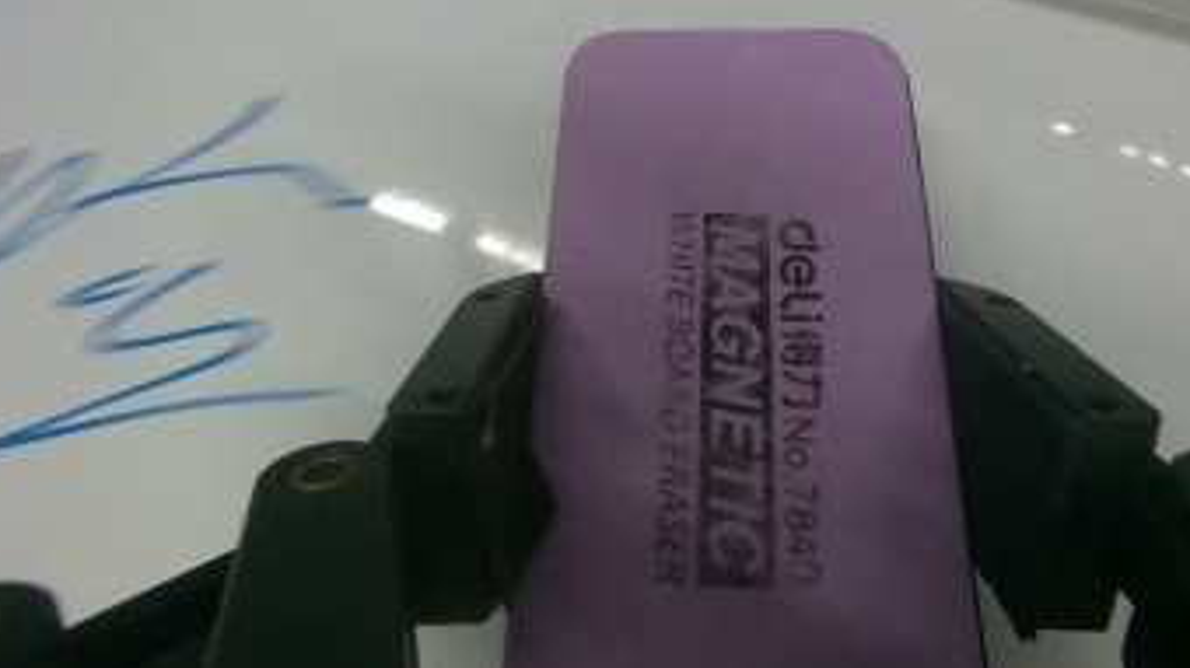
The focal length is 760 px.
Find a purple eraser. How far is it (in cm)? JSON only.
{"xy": [747, 585], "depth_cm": 7.5}
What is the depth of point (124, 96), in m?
0.148
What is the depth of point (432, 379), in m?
0.072
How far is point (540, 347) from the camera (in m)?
0.085
